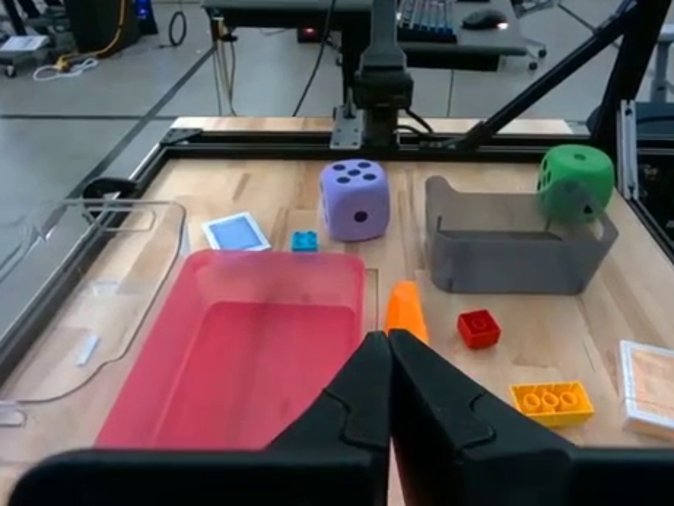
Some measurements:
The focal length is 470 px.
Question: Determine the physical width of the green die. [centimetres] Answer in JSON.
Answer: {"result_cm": 9.7}

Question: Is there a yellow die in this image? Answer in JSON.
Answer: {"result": false}

